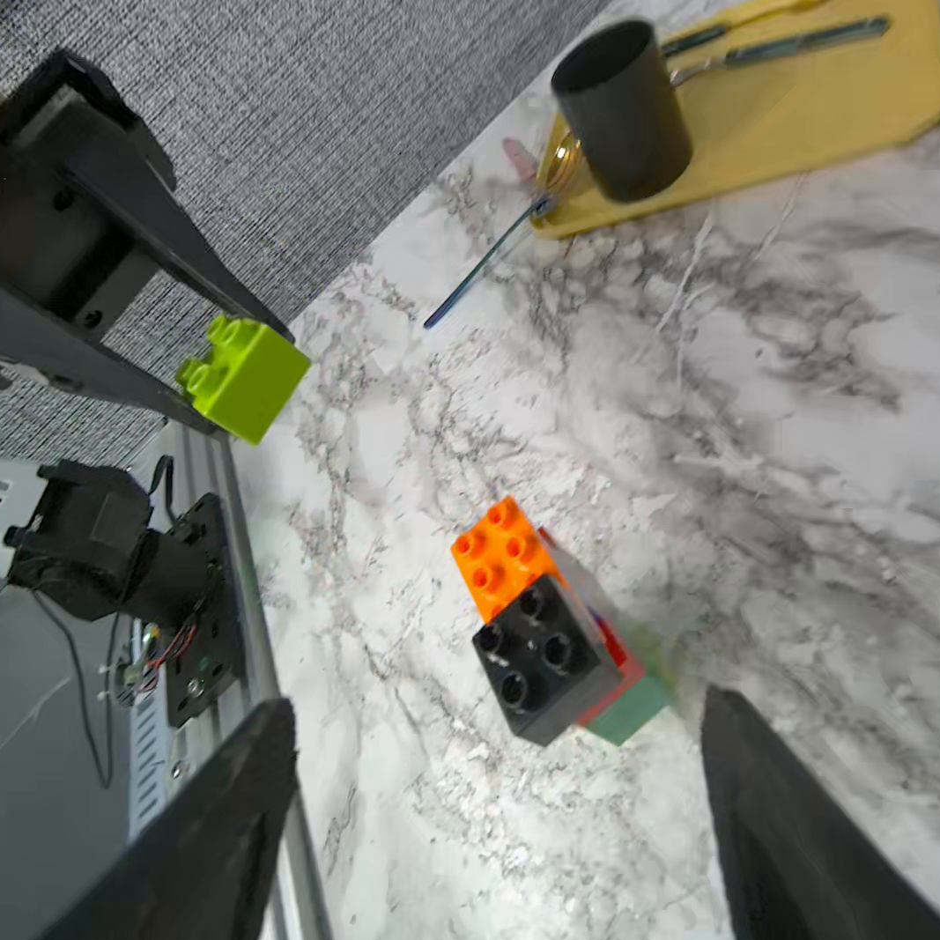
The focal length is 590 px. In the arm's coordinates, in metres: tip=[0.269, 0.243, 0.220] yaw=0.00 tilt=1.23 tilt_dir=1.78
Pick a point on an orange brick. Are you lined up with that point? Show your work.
Orange brick: pixel (500, 559)
Going straight down, the gripper lands at: (764, 864)
Offset right in the image: about -0.049 m
Offset up in the image: about 0.079 m
Image right, in the arm's axes = (cos(yaw), sin(yaw)) = (cos(0.00), sin(0.00)) = (1.000, 0.000)
Image up, in the arm's axes = (-sin(yaw), cos(yaw)) = (0.000, 1.000)
Move = offset right * image right + offset up * image up = -0.049 * (1.000, 0.000) + 0.079 * (0.000, 1.000) = (-0.049, 0.079) m
Goal = tip + move = (0.269, 0.243) + (-0.049, 0.079) = (0.220, 0.322) m
Distance to move = sqrt((-0.049)^2 + 0.079^2) = 0.093 m
Lined up (within 0.02 m)? 0.093 >= 0.02, so no
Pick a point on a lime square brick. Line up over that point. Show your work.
Lime square brick: pixel (245, 376)
Going straight down, the gripper lands at: (764, 864)
Offset right in the image: about -0.080 m
Offset up in the image: about 0.097 m
Image right, in the arm's axes = (cos(yaw), sin(yaw)) = (cos(0.00), sin(0.00)) = (1.000, 0.000)
Image up, in the arm's axes = (-sin(yaw), cos(yaw)) = (0.000, 1.000)
Move = offset right * image right + offset up * image up = -0.080 * (1.000, 0.000) + 0.097 * (0.000, 1.000) = (-0.080, 0.097) m
Goal = tip + move = (0.269, 0.243) + (-0.080, 0.097) = (0.189, 0.340) m
Distance to move = sqrt((-0.080)^2 + 0.097^2) = 0.126 m
Already lined up (within 0.02 m)? 0.126 >= 0.02, so no
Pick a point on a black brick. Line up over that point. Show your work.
Black brick: pixel (544, 655)
Going straight down, the gripper lands at: (764, 864)
Offset right in the image: about -0.024 m
Offset up in the image: about 0.036 m
Image right, in the arm's axes = (cos(yaw), sin(yaw)) = (cos(0.00), sin(0.00)) = (1.000, 0.000)
Image up, in the arm's axes = (-sin(yaw), cos(yaw)) = (0.000, 1.000)
Move = offset right * image right + offset up * image up = -0.024 * (1.000, 0.000) + 0.036 * (0.000, 1.000) = (-0.024, 0.036) m
Goal = tip + move = (0.269, 0.243) + (-0.024, 0.036) = (0.245, 0.279) m
Distance to move = sqrt((-0.024)^2 + 0.036^2) = 0.043 m
Already lined up (within 0.02 m)? 0.043 >= 0.02, so no
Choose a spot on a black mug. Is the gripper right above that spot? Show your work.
Black mug: pixel (621, 112)
Going straight down, the gripper lands at: (764, 864)
Offset right in the image: about 0.028 m (measured parallel to the ground, though from here the point appears left of the landing spot)
Offset up in the image: about 0.405 m
Image right, in the arm's axes = (cos(yaw), sin(yaw)) = (cos(0.00), sin(0.00)) = (1.000, 0.000)
Image up, in the arm's axes = (-sin(yaw), cos(yaw)) = (0.000, 1.000)
Move = offset right * image right + offset up * image up = 0.028 * (1.000, 0.000) + 0.405 * (0.000, 1.000) = (0.028, 0.405) m
Goal = tip + move = (0.269, 0.243) + (0.028, 0.405) = (0.297, 0.648) m
Distance to move = sqrt(0.028^2 + 0.405^2) = 0.406 m
Lined up (within 0.02 m)? 0.406 >= 0.02, so no
